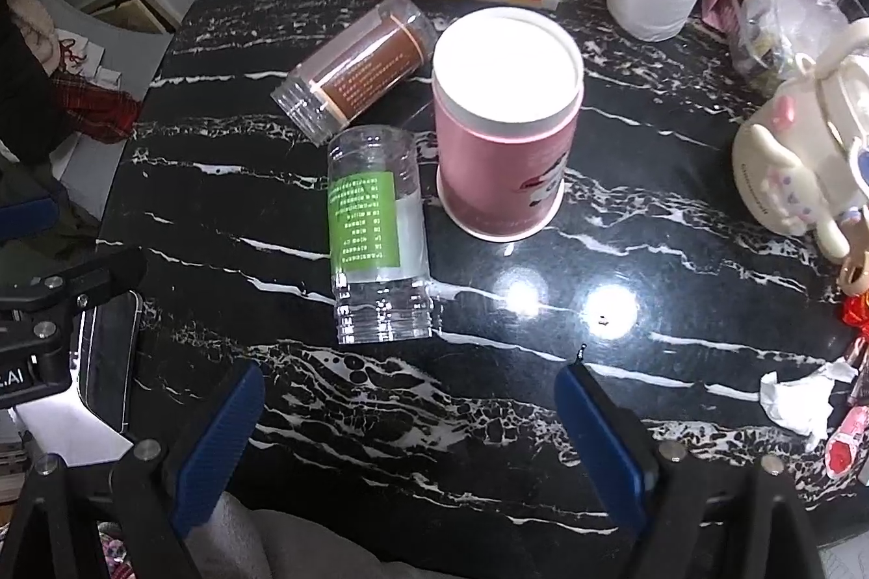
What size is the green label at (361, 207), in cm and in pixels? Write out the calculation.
Physical span ~ 5.5 cm
Edge pixels: (359, 174), (366, 269)
Span in pixels = sqrt((366 - 359)**2 + (269 - 174)**2) = 95 px
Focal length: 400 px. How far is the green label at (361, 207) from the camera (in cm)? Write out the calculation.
Distance = focal length * physical span / span in pixels = 400 * 5.5 / 95 = 23.2 cm
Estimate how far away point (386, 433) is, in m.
0.254
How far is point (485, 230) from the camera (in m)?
0.257
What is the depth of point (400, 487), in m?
0.245
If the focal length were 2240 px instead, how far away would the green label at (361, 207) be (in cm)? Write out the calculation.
Distance = focal length * physical span / span in pixels = 2240 * 5.5 / 95 = 129.7 cm
